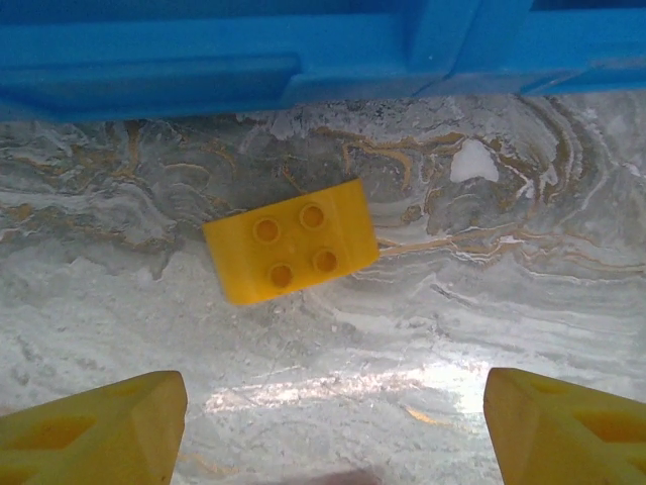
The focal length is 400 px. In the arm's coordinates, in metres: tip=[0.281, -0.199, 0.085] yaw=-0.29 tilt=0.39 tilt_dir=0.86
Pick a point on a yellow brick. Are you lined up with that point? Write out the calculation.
Yellow brick: pixel (290, 241)
Where the gripper would land: (304, 314)
Error right in the image: about -0.008 m
Error up in the image: about 0.032 m
Image right, in the arm's axes = (cos(yaw), sin(yaw)) = (cos(-0.29), sin(-0.29)) = (0.958, -0.286)
Image up, in the arm's axes = (-sin(yaw), cos(yaw)) = (0.286, 0.958)
Move = error right * image right + error up * image up = -0.008 * (0.958, -0.286) + 0.032 * (0.286, 0.958) = (0.001, 0.033) m
Target = tip + move = (0.281, -0.199) + (0.001, 0.033) = (0.282, -0.166) m
Distance to move = sqrt(0.001^2 + 0.033^2) = 0.033 m
Lined up (within 0.02 m)? 0.033 >= 0.02, so no
